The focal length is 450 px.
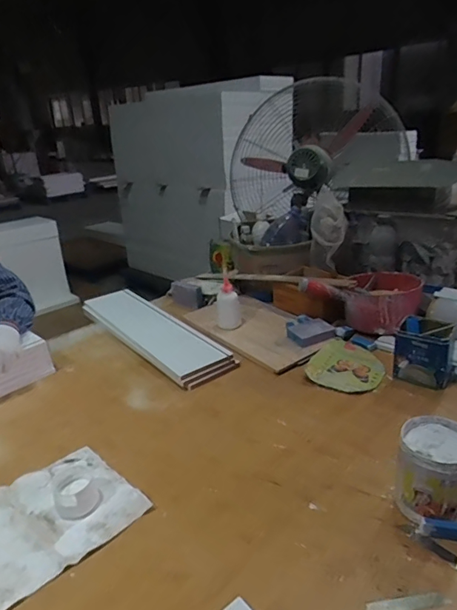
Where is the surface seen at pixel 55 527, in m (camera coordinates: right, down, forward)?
(-0.250, 0.322, 0.653)

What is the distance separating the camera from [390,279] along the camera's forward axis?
1.244 m

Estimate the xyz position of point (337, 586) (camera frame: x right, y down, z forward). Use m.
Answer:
(0.133, 0.344, 0.552)

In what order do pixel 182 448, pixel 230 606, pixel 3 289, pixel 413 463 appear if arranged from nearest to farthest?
pixel 230 606 < pixel 413 463 < pixel 182 448 < pixel 3 289

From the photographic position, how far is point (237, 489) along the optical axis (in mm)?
704

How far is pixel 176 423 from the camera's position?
0.852m

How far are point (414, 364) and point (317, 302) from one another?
309 millimetres

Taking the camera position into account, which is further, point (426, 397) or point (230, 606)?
point (426, 397)

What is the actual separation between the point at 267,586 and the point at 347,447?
0.907 feet

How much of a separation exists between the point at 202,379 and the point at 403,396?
41.4 cm

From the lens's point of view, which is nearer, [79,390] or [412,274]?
[79,390]

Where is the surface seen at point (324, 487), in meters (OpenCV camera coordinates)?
(0.147, 0.280, 0.694)

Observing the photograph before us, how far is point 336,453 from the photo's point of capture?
760 millimetres

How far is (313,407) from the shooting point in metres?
0.871

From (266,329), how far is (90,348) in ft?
1.476

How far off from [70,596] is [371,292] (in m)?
0.952

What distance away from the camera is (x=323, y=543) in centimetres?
61.2

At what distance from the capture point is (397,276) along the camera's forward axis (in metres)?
1.236

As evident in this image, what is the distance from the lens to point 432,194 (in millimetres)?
1176

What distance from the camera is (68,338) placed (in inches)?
48.23

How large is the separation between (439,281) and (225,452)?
2.657 feet

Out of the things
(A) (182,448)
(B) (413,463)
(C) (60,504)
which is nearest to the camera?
(B) (413,463)

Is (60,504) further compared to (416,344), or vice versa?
(416,344)
